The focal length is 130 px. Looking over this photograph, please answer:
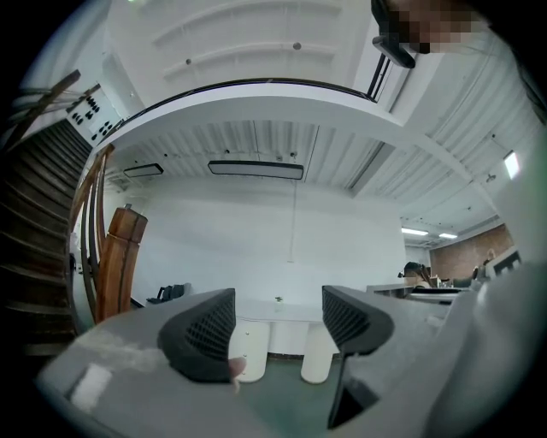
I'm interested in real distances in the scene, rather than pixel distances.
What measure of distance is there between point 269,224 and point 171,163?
6.741 feet

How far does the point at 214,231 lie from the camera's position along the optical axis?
1.711 metres

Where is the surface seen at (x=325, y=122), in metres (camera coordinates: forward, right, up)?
(0.902, 0.405, 0.851)

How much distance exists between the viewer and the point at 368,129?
84.8cm

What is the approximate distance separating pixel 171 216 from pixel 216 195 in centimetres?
87.7

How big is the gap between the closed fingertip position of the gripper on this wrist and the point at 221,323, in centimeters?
6.3

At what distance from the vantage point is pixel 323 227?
1.730m

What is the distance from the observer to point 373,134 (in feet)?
2.868

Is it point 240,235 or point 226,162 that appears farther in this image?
point 240,235

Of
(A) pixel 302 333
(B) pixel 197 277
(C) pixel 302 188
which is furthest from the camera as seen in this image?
(C) pixel 302 188

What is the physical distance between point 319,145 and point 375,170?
2.473 feet

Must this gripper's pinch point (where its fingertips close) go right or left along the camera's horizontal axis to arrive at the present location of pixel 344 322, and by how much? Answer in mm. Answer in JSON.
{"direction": "right", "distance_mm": 32}

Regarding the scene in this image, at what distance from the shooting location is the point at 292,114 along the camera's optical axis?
87.9 centimetres

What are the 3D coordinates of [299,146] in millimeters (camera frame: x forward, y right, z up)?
(1395, 262, 903)

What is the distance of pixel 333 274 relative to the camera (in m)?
1.500

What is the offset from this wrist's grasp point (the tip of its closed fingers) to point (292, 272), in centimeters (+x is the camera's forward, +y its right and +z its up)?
(140.8, 17.8, -55.8)

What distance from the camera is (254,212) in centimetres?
181.4

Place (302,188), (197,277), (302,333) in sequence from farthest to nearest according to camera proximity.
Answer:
(302,188), (197,277), (302,333)

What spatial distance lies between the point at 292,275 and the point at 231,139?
1841 mm

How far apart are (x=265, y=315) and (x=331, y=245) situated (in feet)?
3.962

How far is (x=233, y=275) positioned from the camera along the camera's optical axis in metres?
1.504

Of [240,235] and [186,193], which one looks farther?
[186,193]

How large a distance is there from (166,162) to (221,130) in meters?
1.404

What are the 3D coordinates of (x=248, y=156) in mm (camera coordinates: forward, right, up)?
(1604, -393, 896)

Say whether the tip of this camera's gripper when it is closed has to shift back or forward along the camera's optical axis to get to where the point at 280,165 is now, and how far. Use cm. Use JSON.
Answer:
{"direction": "forward", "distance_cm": 121.1}

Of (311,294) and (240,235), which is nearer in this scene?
(311,294)

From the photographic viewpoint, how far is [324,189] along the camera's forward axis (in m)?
1.959
